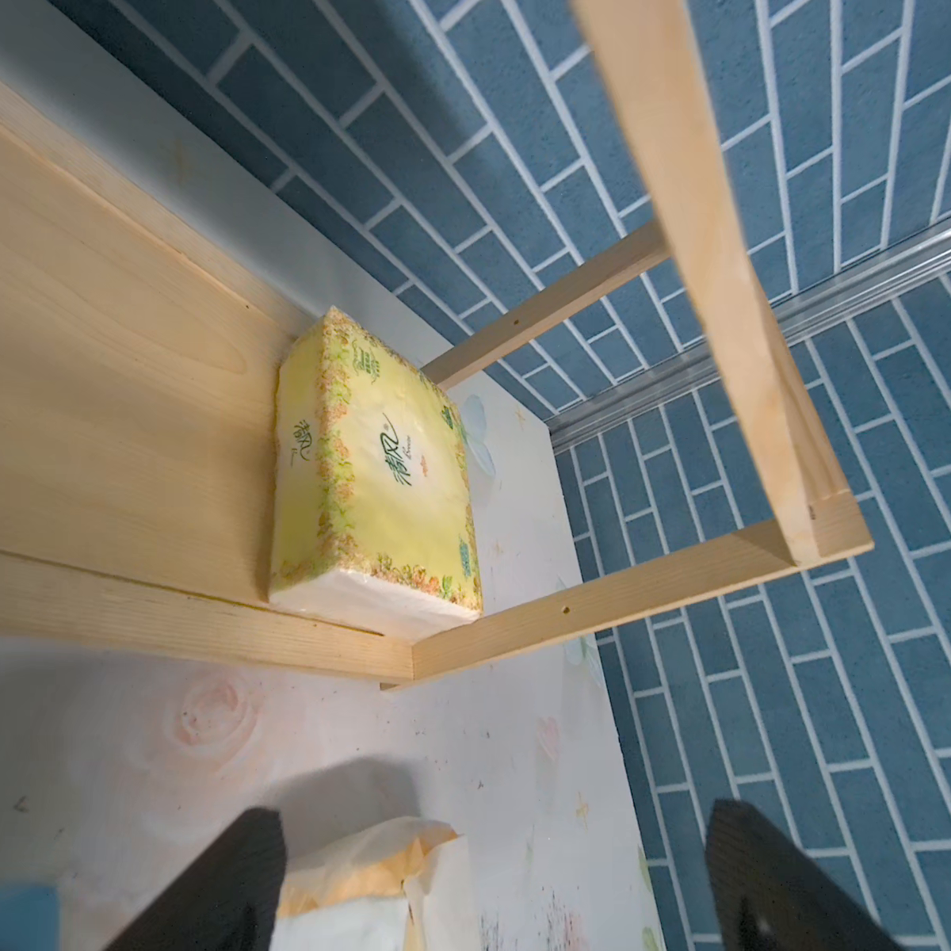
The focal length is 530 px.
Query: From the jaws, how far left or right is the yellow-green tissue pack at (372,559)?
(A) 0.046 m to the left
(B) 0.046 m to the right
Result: A
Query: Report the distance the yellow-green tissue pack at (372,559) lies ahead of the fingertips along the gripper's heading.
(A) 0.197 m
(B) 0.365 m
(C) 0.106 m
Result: C
